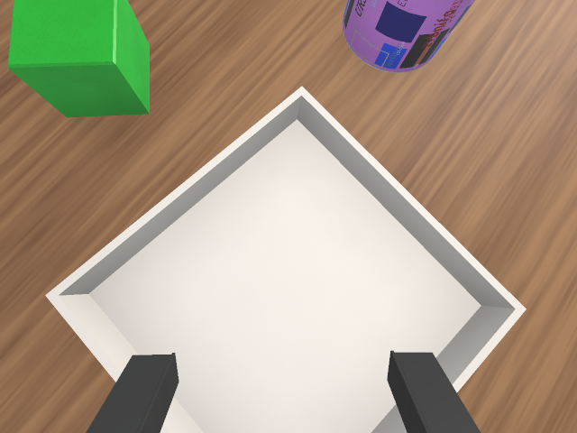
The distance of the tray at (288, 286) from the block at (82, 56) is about 5.8 inches.
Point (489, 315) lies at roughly 6.7 inches from the camera.
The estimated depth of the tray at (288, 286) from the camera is 7.0 inches.
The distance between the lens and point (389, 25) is 6.9 inches.
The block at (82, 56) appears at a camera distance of 5.9 inches.
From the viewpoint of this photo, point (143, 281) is 6.8 inches away.
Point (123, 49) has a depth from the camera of 6.3 inches.
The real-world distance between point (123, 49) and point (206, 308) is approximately 5.4 inches.
